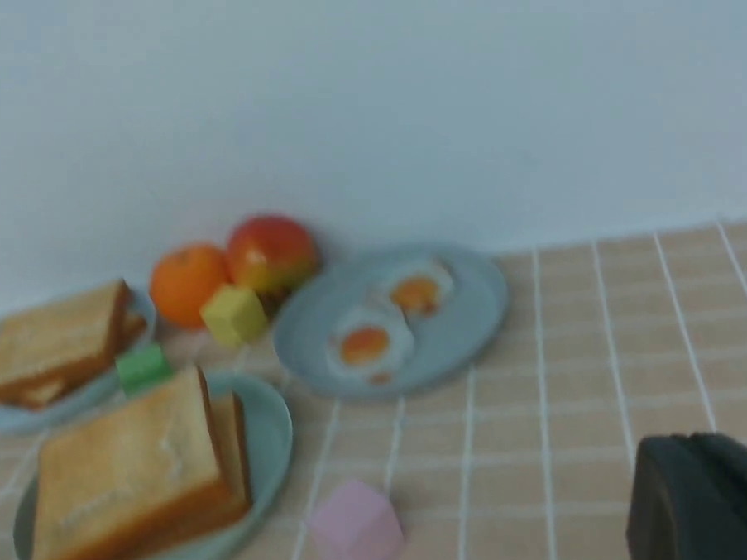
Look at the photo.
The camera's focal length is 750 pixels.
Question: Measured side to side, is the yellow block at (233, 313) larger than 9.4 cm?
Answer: Nope.

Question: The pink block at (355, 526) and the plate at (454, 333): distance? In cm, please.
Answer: 20.8

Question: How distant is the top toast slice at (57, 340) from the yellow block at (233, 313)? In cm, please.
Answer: 15.1

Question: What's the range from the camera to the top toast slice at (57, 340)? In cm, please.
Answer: 62.0

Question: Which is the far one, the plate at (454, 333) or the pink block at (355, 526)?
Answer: plate

